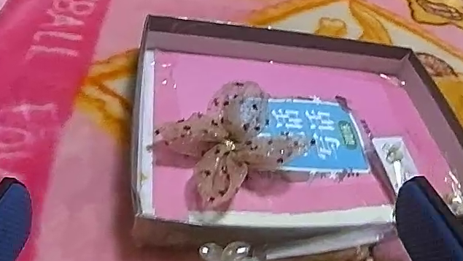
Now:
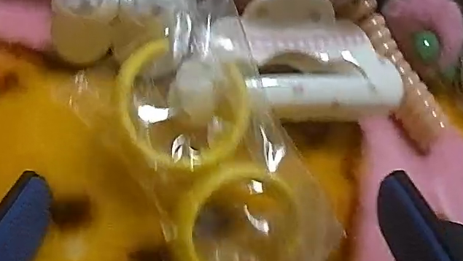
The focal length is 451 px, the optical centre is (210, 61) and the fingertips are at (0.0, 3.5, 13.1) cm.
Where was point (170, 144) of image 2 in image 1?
out of view
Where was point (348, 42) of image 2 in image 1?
out of view
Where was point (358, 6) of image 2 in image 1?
[356, 258]
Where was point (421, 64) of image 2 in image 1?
out of view
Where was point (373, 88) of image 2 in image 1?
out of view
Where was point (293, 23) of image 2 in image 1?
out of view
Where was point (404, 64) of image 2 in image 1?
out of view
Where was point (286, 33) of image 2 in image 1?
out of view
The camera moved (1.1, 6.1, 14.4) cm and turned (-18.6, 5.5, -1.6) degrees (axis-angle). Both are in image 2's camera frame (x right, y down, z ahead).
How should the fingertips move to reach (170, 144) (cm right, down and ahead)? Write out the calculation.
Match in image 1: out of view, so can't triangulate
Depth ≈ 11.2 cm
Right of the camera = (x − centre x) × depth ÷ focal length = (170 − 210) × 11.2 ÷ 451 = -1.0 cm
Down from the camera = (y − centre y) × depth ÷ focal length = (144 − 61) × 11.2 ÷ 451 = 2.1 cm
From the fingertips = (right, down, depth) − fingertips = (-1.0, 2.1, 11.2) − (0.0, 3.5, 13.1) = (-1.0, -1.4, -1.9) cm
Would closing now pinch that exact spot? no
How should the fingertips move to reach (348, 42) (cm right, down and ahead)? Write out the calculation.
Match in image 1: out of view, so can't triangulate
Depth ≈ 14.6 cm
Right of the camera = (x − centre x) × depth ÷ focal length = (348 − 210) × 14.6 ÷ 451 = 4.5 cm
Down from the camera = (y − centre y) × depth ÷ focal length = (42 − 61) × 14.6 ÷ 451 = -0.6 cm
From the fingertips = (right, down, depth) − fingertips = (4.5, -0.6, 14.6) − (0.0, 3.5, 13.1) = (4.5, -4.1, 1.5) cm
Would closing now pinch that exact spot? no
